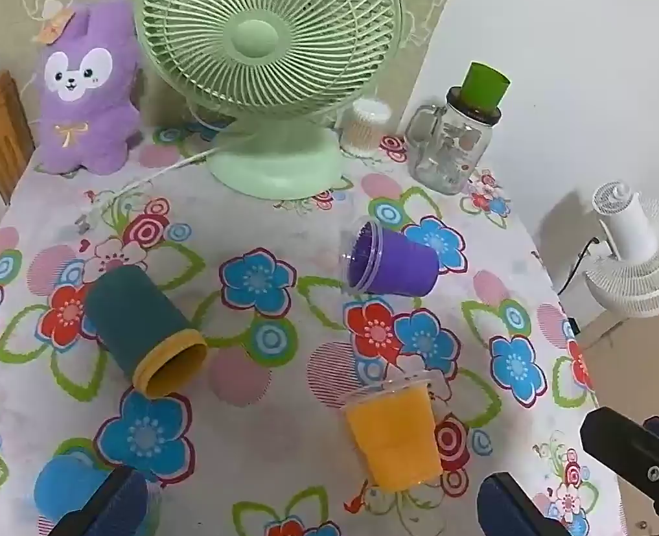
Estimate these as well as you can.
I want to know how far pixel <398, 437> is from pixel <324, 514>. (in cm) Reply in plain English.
Measured point to point, pixel <398, 437> and pixel <324, 514> are 8.7 cm apart.
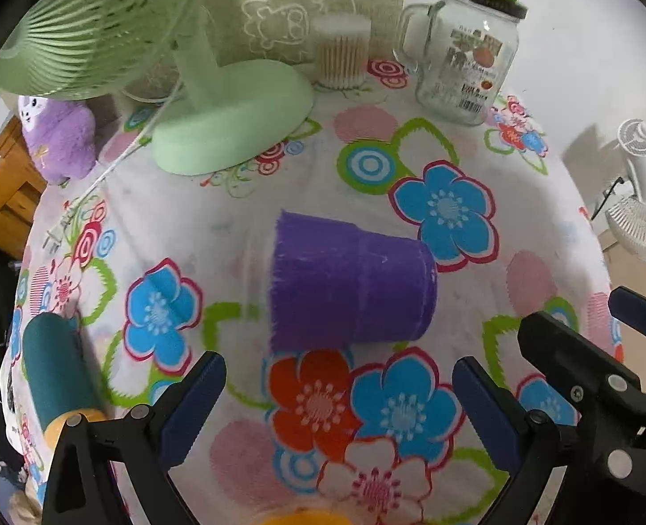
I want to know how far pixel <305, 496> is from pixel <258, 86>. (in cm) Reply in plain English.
Measured point to point, pixel <305, 496> and pixel <258, 86> are 33.0 cm apart.
